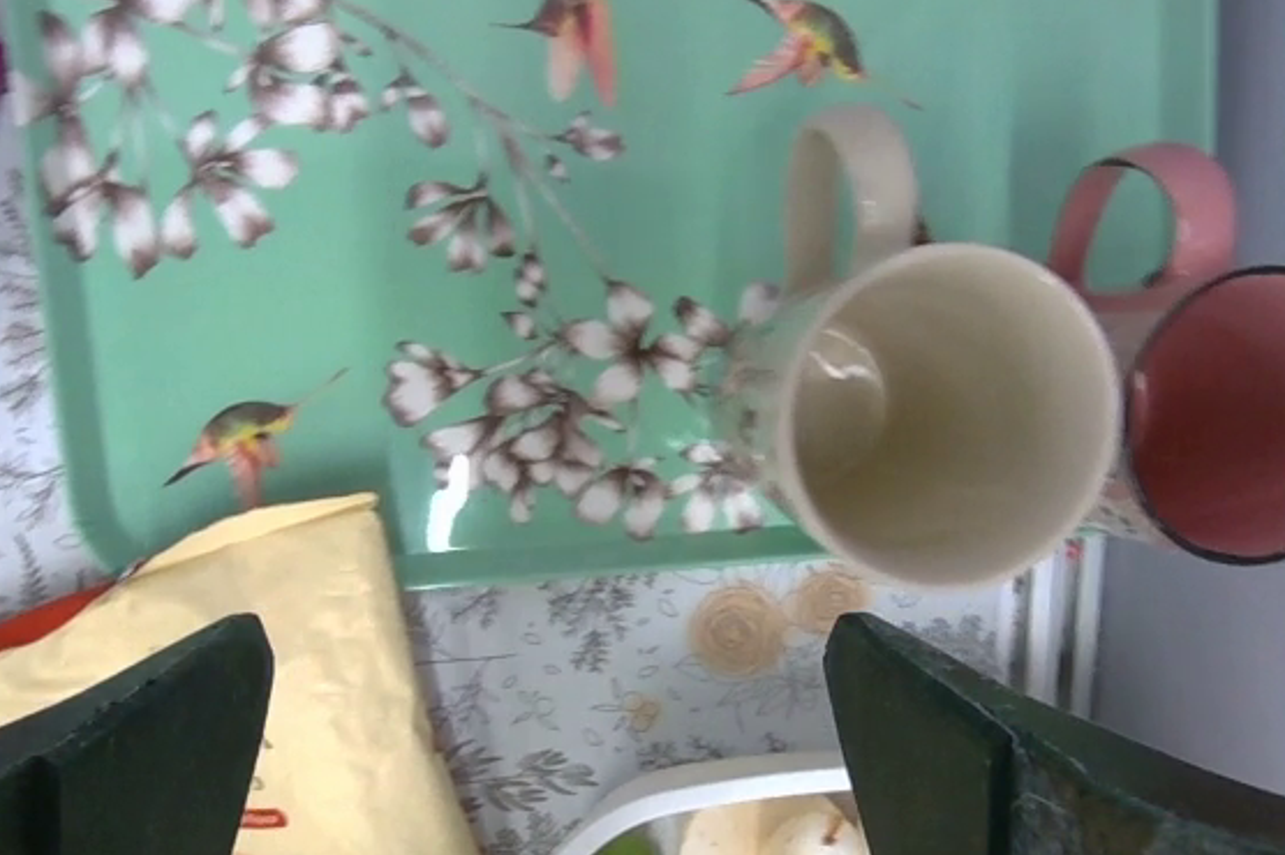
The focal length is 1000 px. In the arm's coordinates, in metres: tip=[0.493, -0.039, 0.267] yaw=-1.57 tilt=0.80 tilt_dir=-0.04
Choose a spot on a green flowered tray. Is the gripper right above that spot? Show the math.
Green flowered tray: pixel (327, 292)
Spot straight below the gripper: (528, 510)
Gap right in the image: about -0.077 m
Gap up in the image: about 0.086 m
Image right, in the arm's axes = (cos(yaw), sin(yaw)) = (cos(-1.57), sin(-1.57)) = (0.001, -1.000)
Image up, in the arm's axes = (-sin(yaw), cos(yaw)) = (1.000, 0.001)
Move = gap right * image right + gap up * image up = -0.077 * (0.001, -1.000) + 0.086 * (1.000, 0.001) = (0.086, 0.077) m
Target = tip + move = (0.493, -0.039) + (0.086, 0.077) = (0.579, 0.038) m
Length of the move = sqrt(0.086^2 + 0.077^2) = 0.115 m
Lined up (within 0.02 m)? 0.115 >= 0.02, so no
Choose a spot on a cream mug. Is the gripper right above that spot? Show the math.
Cream mug: pixel (944, 407)
Spot straight below the gripper: (528, 510)
Gap right in the image: about 0.143 m
Gap up in the image: about 0.039 m
Image right, in the arm's axes = (cos(yaw), sin(yaw)) = (cos(-1.57), sin(-1.57)) = (0.001, -1.000)
Image up, in the arm's axes = (-sin(yaw), cos(yaw)) = (1.000, 0.001)
Move = gap right * image right + gap up * image up = 0.143 * (0.001, -1.000) + 0.039 * (1.000, 0.001) = (0.039, -0.143) m
Target = tip + move = (0.493, -0.039) + (0.039, -0.143) = (0.532, -0.182) m
Length of the move = sqrt(0.039^2 + (-0.143)^2) = 0.148 m
Lined up (within 0.02 m)? 0.148 >= 0.02, so no
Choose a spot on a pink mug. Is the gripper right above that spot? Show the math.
Pink mug: pixel (1263, 407)
Spot straight below the gripper: (528, 510)
Gap right in the image: about 0.235 m
Gap up in the image: about 0.038 m
Image right, in the arm's axes = (cos(yaw), sin(yaw)) = (cos(-1.57), sin(-1.57)) = (0.001, -1.000)
Image up, in the arm's axes = (-sin(yaw), cos(yaw)) = (1.000, 0.001)
Move = gap right * image right + gap up * image up = 0.235 * (0.001, -1.000) + 0.038 * (1.000, 0.001) = (0.038, -0.235) m
Target = tip + move = (0.493, -0.039) + (0.038, -0.235) = (0.531, -0.274) m
Length of the move = sqrt(0.038^2 + (-0.235)^2) = 0.238 m
Lined up (within 0.02 m)? 0.238 >= 0.02, so no
